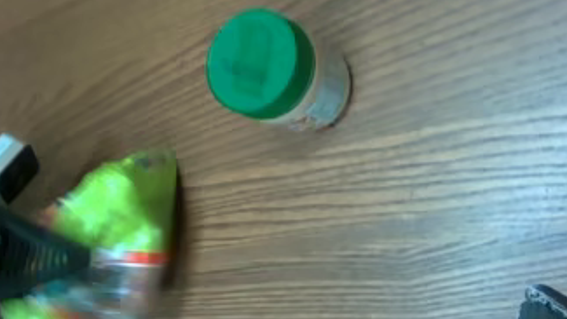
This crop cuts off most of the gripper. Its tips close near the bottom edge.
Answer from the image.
Relative to the jaws, the side-to-side position of the snack bag near <79, 312> is 12.4 cm left.
The camera is separated from the snack bag near <79, 312> by 39.5 cm.
The approach depth from the fingertips to the jar near <278, 74> is about 23.8 cm.
Laterally, the jar near <278, 74> lies away from the gripper tips by 1.2 cm right.
